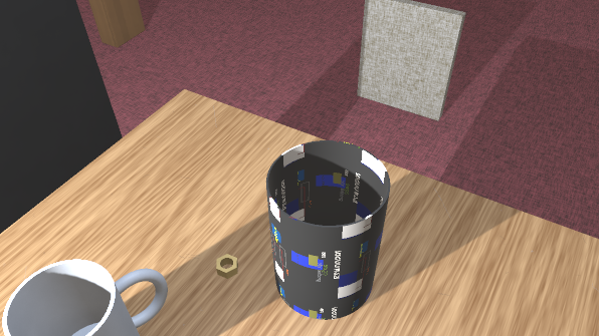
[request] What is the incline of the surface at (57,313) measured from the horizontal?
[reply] 90 deg.
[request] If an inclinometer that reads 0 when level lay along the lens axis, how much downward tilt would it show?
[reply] 43 deg.
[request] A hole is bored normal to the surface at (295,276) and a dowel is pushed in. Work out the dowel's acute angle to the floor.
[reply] 1 deg.
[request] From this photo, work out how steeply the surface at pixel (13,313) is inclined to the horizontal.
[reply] 89 deg.
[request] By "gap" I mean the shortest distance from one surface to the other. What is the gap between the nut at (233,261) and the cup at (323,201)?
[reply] 1.4 inches.
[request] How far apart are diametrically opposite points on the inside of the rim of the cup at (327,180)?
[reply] 3.6 inches.
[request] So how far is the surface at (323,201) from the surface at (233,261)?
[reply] 4.0 inches.
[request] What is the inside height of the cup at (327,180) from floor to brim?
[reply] 4.8 inches.
